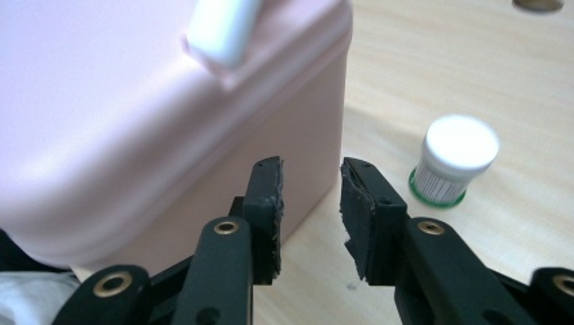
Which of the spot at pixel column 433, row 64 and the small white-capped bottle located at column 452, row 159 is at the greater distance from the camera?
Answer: spot at pixel column 433, row 64
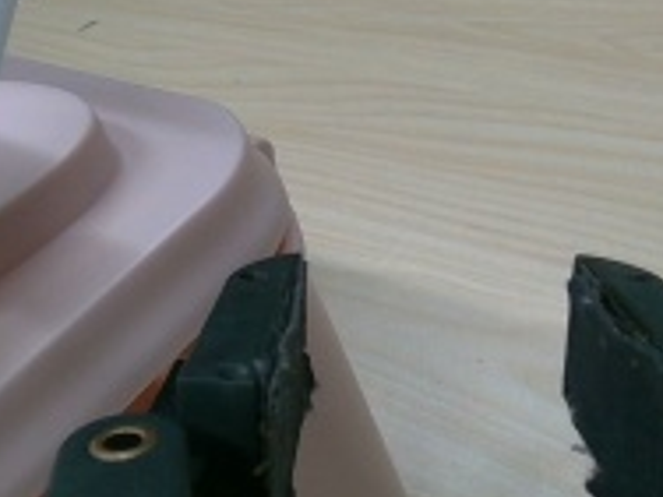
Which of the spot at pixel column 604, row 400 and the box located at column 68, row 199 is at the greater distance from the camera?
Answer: box located at column 68, row 199
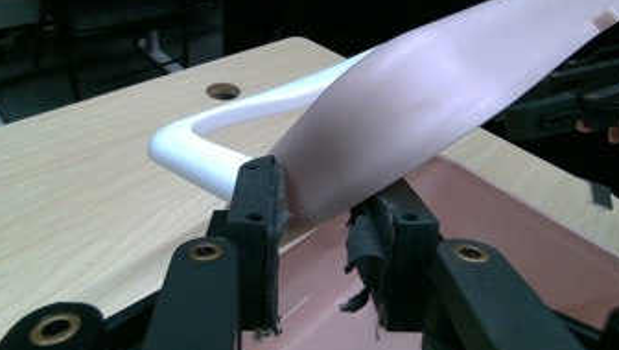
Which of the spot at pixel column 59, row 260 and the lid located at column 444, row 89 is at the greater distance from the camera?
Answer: spot at pixel column 59, row 260
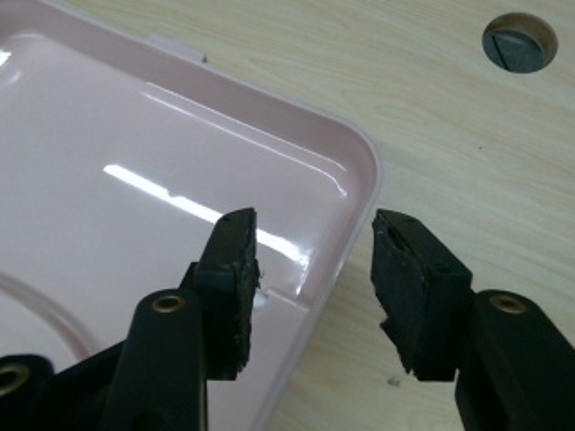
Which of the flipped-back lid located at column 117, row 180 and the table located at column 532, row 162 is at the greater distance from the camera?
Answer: table
